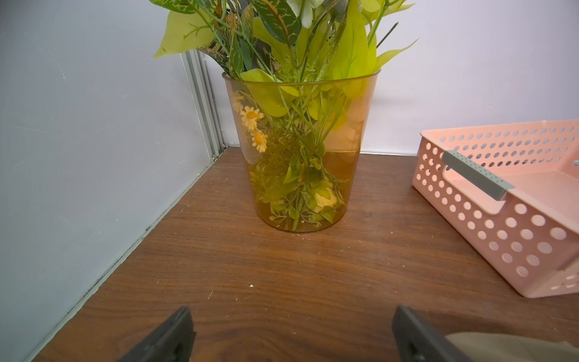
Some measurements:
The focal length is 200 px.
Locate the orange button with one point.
not in frame
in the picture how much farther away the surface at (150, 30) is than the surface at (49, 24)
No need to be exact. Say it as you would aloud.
one hundred ten millimetres
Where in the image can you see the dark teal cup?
not in frame
